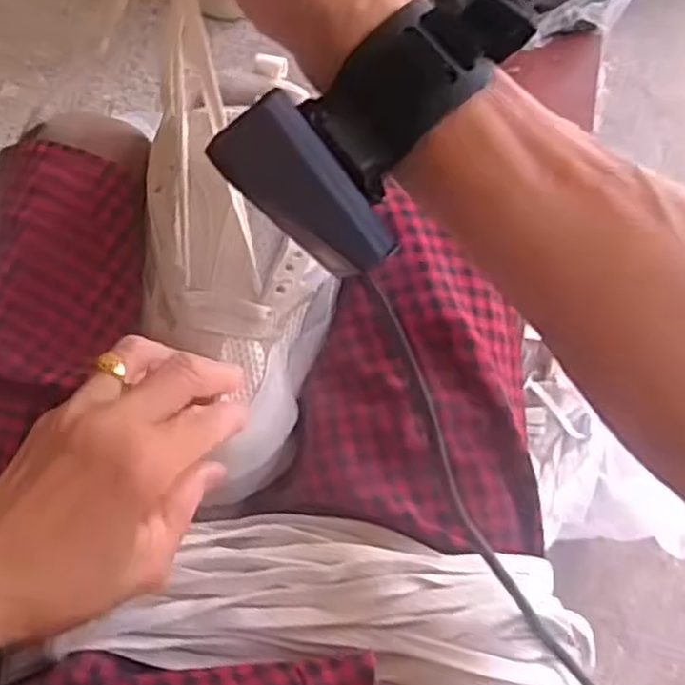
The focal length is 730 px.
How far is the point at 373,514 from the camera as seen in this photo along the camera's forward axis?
0.373m

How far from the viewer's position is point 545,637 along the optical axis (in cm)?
36.5

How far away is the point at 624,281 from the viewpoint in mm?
226

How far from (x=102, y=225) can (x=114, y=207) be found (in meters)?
0.013

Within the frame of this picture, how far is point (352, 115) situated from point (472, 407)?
183 millimetres

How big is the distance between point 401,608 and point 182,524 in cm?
10.0

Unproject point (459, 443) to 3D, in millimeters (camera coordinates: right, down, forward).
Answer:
(51, 46, 384)

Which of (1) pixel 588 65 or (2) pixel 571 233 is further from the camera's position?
(1) pixel 588 65

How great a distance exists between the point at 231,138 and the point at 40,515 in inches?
6.26

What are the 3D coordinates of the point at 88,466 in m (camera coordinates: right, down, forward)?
(-0.099, 0.047, 0.277)

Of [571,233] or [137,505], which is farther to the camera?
[137,505]

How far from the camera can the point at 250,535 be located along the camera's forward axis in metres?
0.367

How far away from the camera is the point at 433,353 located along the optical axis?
1.260ft

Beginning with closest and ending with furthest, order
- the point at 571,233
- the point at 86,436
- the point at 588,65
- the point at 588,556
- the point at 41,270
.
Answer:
the point at 571,233, the point at 86,436, the point at 41,270, the point at 588,556, the point at 588,65

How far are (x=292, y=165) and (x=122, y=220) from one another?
175 millimetres

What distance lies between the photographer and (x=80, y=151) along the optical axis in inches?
15.38

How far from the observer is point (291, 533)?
37.0 cm

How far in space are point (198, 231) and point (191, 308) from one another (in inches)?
1.56

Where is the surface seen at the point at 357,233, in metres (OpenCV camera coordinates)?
(0.003, -0.038, 0.254)

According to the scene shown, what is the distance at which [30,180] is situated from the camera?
38.4cm

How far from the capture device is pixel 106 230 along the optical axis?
0.383m

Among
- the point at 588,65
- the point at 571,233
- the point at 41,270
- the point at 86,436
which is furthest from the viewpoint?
the point at 588,65
